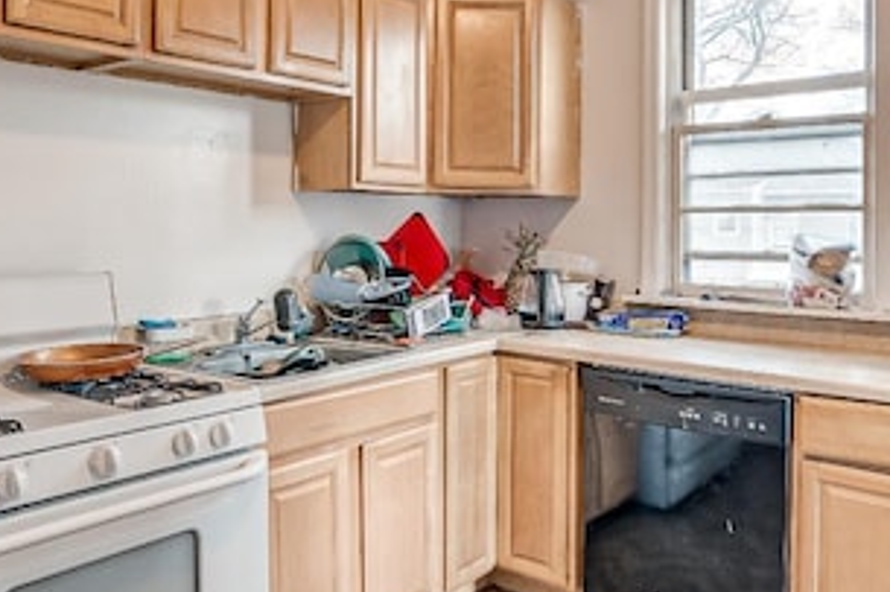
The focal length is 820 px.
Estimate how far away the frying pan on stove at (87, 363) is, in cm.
201.4
